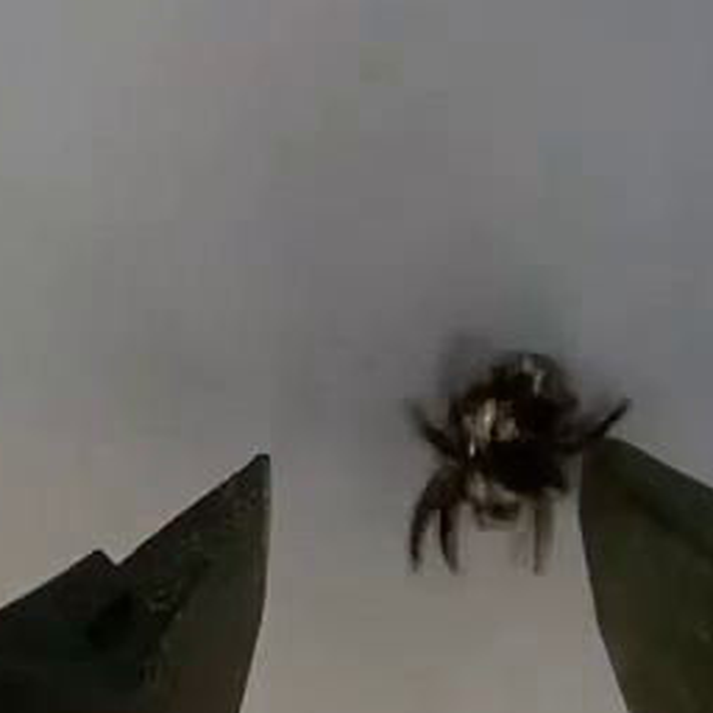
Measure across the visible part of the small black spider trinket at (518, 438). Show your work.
True size ≈ 2.2 cm
Opposite edges: (518, 352), (518, 525)
Size in pixels = 525 − 352 = 173 px
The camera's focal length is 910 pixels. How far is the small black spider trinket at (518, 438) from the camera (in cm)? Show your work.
Distance = focal length × true size ÷ size in pixels = 910 × 2.2 ÷ 173 = 11.6 cm
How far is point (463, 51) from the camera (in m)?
0.097
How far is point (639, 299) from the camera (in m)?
0.102
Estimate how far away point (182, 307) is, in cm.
10.8
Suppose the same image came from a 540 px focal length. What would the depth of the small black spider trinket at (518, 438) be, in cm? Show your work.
Distance = focal length × true size ÷ size in pixels = 540 × 2.2 ÷ 173 = 6.9 cm
